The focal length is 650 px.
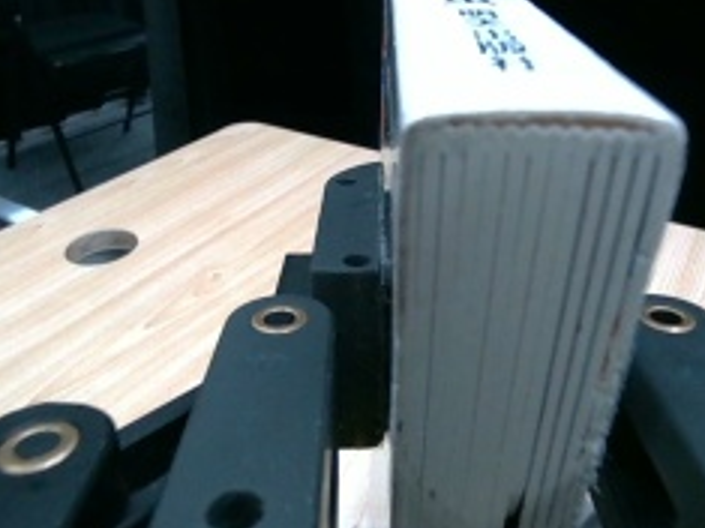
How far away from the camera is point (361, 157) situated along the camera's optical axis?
610 mm

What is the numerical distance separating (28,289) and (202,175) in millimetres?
190

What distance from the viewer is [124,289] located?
43.2 centimetres

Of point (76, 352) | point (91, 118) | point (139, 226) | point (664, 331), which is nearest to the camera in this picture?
point (664, 331)

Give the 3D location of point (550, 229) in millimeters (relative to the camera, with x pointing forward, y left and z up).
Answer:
(53, -16, 3)

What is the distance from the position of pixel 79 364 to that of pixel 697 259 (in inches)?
16.05

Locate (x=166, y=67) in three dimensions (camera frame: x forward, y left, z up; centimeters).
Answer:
(151.0, 42.5, 45.4)

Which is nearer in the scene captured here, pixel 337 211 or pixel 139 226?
pixel 337 211

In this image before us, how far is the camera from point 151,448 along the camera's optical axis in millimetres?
73

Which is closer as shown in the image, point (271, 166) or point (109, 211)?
point (109, 211)

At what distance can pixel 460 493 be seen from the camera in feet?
0.225

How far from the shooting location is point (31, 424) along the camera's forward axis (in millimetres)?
66

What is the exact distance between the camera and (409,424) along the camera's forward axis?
6.4 cm

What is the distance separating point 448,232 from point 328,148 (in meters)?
0.587

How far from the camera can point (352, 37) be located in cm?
127.5

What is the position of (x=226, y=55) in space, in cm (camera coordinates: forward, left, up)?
(152.9, 29.2, 49.0)

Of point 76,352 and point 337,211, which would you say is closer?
point 337,211

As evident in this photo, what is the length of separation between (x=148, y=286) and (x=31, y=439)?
0.384 metres

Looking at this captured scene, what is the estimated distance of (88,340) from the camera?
0.388 metres

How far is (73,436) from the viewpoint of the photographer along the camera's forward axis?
64mm

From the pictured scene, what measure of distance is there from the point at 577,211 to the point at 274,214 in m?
0.474

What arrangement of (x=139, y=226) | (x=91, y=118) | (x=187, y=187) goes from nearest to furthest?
(x=139, y=226) → (x=187, y=187) → (x=91, y=118)
